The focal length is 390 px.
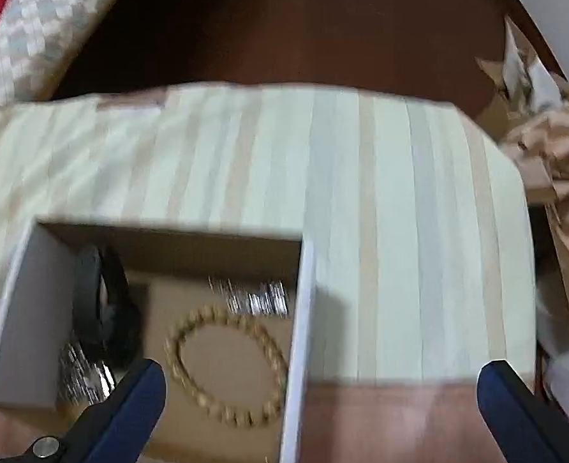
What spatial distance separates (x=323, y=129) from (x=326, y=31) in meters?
0.918

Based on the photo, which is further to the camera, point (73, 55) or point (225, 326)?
point (73, 55)

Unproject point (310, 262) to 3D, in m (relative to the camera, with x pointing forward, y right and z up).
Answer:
(0.183, 0.012, -0.015)

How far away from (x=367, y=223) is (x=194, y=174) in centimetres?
13.6

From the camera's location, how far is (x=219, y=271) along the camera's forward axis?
244 mm

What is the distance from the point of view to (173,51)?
1.075 m

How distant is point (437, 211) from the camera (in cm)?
26.1

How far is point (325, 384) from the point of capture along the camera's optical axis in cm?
22.2

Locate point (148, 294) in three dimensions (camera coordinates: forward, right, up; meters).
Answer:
(0.257, -0.094, -0.042)

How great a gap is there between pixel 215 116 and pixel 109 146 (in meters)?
0.097

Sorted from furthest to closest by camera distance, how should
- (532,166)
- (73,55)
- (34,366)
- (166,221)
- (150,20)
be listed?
(150,20) > (73,55) > (532,166) > (166,221) > (34,366)

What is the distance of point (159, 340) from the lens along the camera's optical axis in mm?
242

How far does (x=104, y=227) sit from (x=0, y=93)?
39.5 cm

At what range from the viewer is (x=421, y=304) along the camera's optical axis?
23.7 centimetres

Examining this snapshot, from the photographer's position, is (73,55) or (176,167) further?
(73,55)

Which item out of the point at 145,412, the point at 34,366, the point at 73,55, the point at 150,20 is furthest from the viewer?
the point at 150,20

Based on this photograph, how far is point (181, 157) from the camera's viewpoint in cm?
30.5

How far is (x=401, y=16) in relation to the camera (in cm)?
108.2

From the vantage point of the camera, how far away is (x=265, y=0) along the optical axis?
116.8cm

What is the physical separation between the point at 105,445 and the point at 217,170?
0.245 meters

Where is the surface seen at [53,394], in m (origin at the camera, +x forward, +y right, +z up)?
(0.222, -0.164, -0.110)

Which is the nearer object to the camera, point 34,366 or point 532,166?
point 34,366

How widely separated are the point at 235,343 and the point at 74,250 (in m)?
0.129
